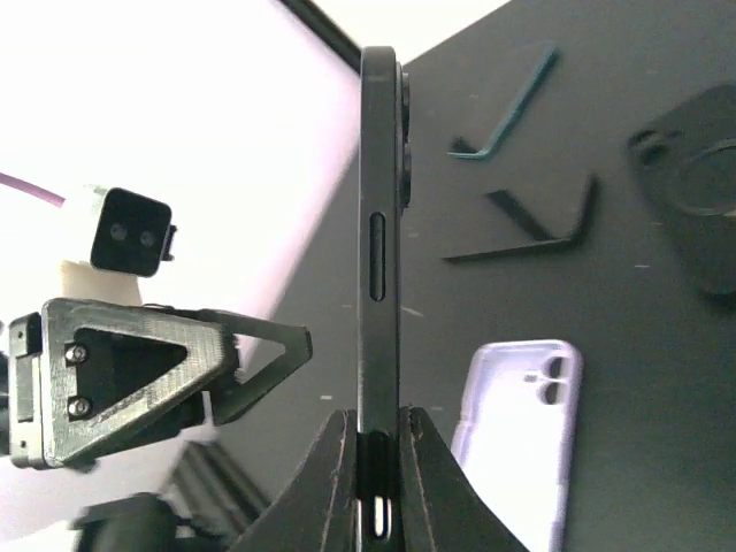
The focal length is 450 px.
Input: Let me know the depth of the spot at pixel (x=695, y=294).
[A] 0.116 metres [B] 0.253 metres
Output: B
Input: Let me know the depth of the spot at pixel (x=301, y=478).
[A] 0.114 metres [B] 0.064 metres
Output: B
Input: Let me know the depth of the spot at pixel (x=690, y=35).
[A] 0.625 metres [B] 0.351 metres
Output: B
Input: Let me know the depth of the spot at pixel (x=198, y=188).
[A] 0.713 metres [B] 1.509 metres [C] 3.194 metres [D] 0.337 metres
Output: A
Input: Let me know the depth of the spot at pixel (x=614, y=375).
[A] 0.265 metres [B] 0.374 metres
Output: A
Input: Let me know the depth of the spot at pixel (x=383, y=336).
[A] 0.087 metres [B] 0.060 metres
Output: A
